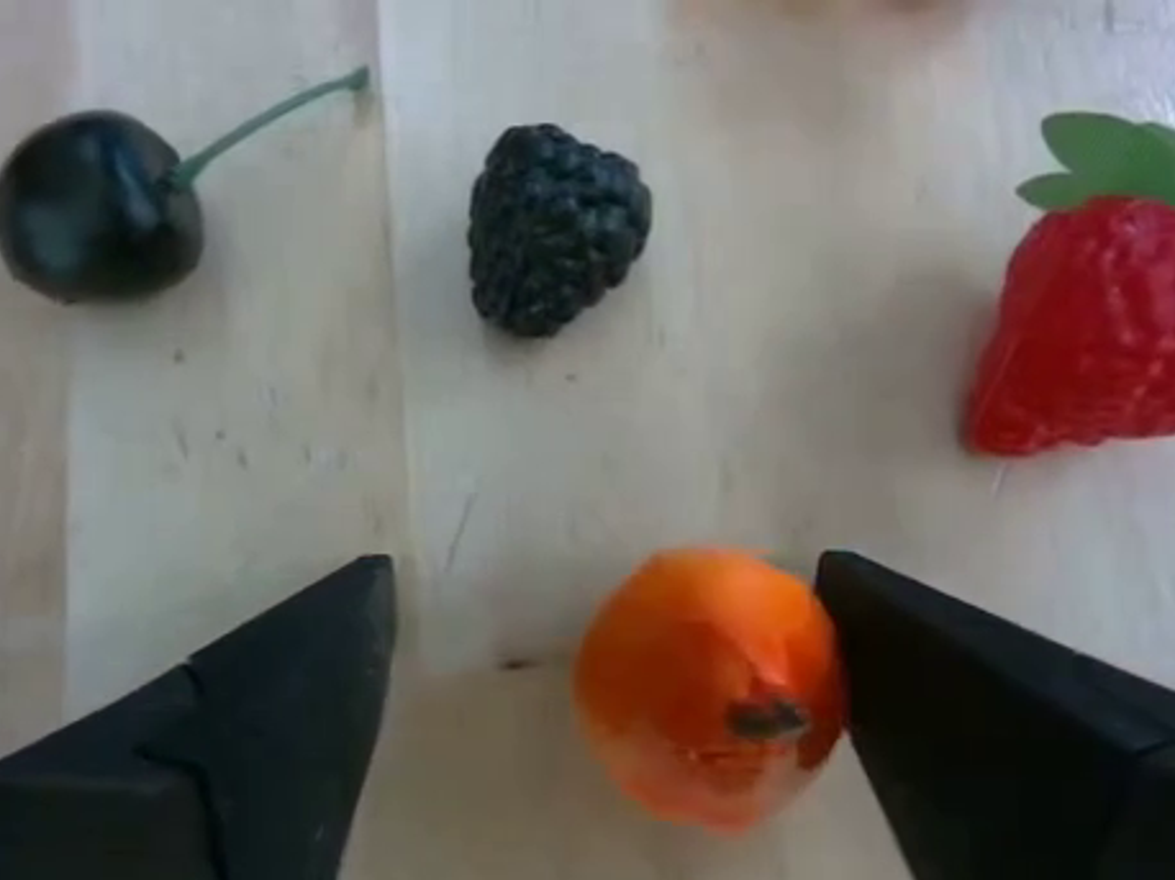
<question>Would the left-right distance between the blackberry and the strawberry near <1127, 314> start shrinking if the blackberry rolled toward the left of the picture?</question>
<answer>no</answer>
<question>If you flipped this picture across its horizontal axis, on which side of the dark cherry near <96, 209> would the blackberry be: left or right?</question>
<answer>right</answer>
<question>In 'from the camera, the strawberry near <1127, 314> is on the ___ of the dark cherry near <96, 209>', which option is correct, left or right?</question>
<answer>right</answer>
